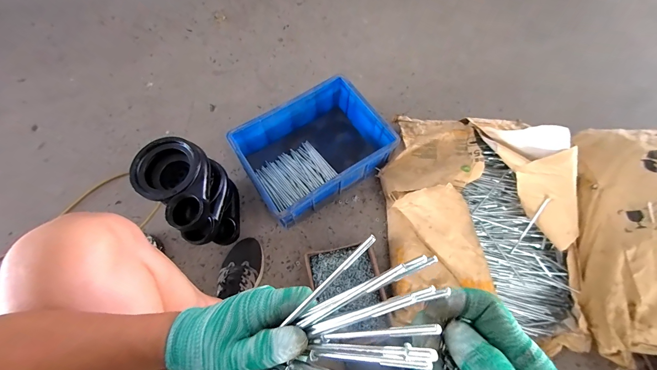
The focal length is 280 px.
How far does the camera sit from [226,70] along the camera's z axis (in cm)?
102.1

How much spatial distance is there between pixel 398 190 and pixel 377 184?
0.099 metres

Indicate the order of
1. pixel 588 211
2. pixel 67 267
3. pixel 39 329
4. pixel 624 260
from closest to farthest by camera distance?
pixel 39 329
pixel 67 267
pixel 624 260
pixel 588 211

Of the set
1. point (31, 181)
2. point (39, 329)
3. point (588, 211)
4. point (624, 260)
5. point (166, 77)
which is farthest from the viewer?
point (166, 77)

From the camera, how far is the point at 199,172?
0.598 meters

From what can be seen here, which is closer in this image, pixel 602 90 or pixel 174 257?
pixel 174 257

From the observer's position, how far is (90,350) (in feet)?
0.792

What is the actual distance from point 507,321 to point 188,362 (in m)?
0.247

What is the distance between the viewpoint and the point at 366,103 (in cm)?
81.5

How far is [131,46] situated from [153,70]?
12.5cm

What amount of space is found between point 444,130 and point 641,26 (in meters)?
1.026

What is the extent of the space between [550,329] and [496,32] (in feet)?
3.387

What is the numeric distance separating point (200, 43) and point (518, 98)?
1.192 m

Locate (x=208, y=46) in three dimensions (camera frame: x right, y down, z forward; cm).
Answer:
(-45.6, -52.9, 106.5)

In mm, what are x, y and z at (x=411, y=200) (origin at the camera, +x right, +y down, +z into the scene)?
(229, 43, 770)

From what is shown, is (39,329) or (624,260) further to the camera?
(624,260)

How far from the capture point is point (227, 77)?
1.007m

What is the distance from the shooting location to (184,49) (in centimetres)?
106.7

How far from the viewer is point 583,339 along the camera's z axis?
2.159 feet

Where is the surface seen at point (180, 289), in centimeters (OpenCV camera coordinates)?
(-23.2, 16.4, 43.7)

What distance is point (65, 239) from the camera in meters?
0.307

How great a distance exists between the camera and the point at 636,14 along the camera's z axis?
1.123 metres

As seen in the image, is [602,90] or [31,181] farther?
[602,90]
